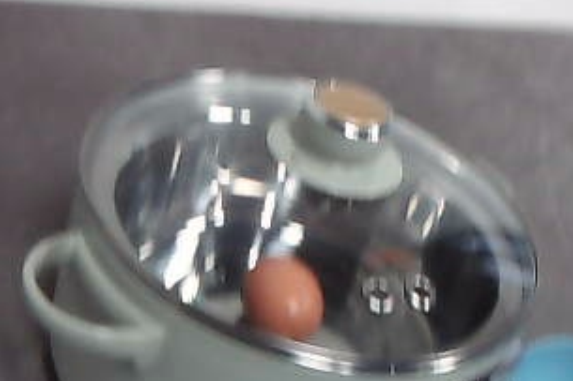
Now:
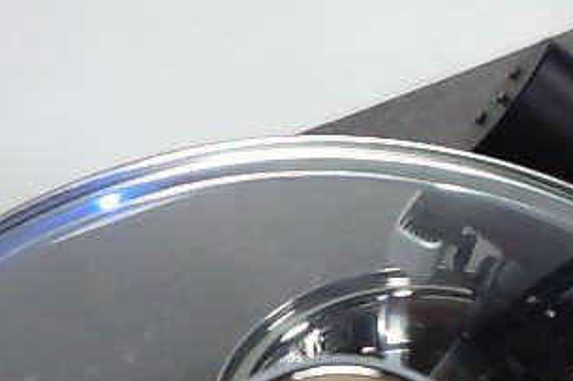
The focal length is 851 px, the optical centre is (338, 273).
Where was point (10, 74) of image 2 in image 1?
out of view
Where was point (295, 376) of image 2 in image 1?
moved
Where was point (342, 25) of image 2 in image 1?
out of view
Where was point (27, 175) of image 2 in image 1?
out of view
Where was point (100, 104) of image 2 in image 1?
out of view
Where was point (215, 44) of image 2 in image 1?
out of view
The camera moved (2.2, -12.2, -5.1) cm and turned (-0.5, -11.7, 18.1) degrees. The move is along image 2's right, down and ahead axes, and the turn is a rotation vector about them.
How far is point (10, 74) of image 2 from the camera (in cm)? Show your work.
Same point in image 1: out of view, so can't triangulate
Estimated depth ≈ 79.5 cm
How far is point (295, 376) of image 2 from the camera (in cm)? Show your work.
Same point in image 1: it moved, so can't triangulate
Estimated depth ≈ 11.4 cm
